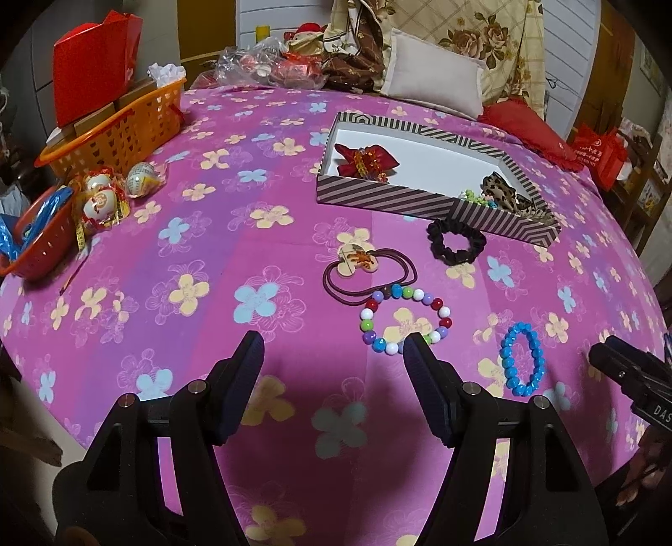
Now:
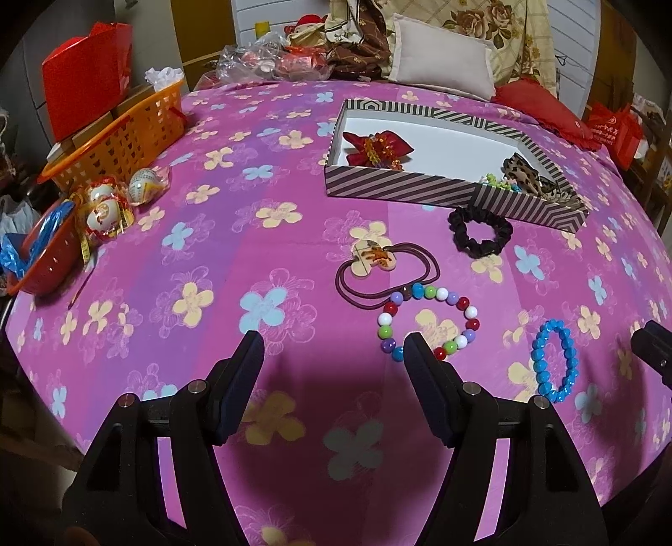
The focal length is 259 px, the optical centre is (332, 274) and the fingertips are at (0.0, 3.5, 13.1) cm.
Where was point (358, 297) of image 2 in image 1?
[342, 294]
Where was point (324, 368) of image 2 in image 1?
[312, 355]
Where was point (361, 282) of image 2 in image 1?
[346, 281]
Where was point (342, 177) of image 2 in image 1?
[332, 186]
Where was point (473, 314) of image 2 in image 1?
[446, 314]
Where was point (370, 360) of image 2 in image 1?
[353, 349]
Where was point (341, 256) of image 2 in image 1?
[328, 257]
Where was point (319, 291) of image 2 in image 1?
[308, 287]
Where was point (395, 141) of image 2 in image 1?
[382, 155]
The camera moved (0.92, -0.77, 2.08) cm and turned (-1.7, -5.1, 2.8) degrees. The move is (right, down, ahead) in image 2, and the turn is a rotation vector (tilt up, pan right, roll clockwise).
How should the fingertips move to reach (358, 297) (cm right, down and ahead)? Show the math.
Match in image 1: (342, 294)
Lens distortion: small
Corrected for the turn = (342, 294) rotated by (1.7, 5.1, -2.8) degrees = (366, 285)
Disparity in y = 285 - 297 = -12 px
Pixels from centre = 285 - 274 = 11 px
Depth = (focal length × move down - pixels from centre × move ahead) / disparity = (259 × (-0.77) - 11 × 2.08) / (-12) = (-199.43 - 22.88) / (-12) = -222.31 / (-12) = 18.5 cm
Right of the camera = (x - centre x) × depth / focal length = (358 - 332) × 18.5 / 259 = 1.9 cm
Down from the camera = (y - centre y) × depth / focal length = (297 - 274) × 18.5 / 259 = 1.6 cm
From the fingertips = (right, down, depth) - fingertips = (1.9, 1.6, 18.5) - (0.0, 3.5, 13.1) = (1.9, -1.9, 5.4) cm
Between the fingers? no
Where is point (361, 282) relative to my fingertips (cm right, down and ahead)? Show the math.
Match in image 1: (346, 281)
Lens distortion: small
Corrected for the turn = (346, 281) rotated by (1.7, 5.1, -2.8) degrees = (369, 272)
Disparity in y = 272 - 282 = -10 px
Pixels from centre = 272 - 274 = -2 px
Depth = (focal length × move down - pixels from centre × move ahead) / disparity = (259 × (-0.77) - (-2) × 2.08) / (-10) = (-199.43 - (-4.16)) / (-10) = -195.27 / (-10) = 19.5 cm
Right of the camera = (x - centre x) × depth / focal length = (361 - 332) × 19.5 / 259 = 2.2 cm
Down from the camera = (y - centre y) × depth / focal length = (282 - 274) × 19.5 / 259 = 0.6 cm
From the fingertips = (right, down, depth) - fingertips = (2.2, 0.6, 19.5) - (0.0, 3.5, 13.1) = (2.2, -2.9, 6.4) cm
Between the fingers? no
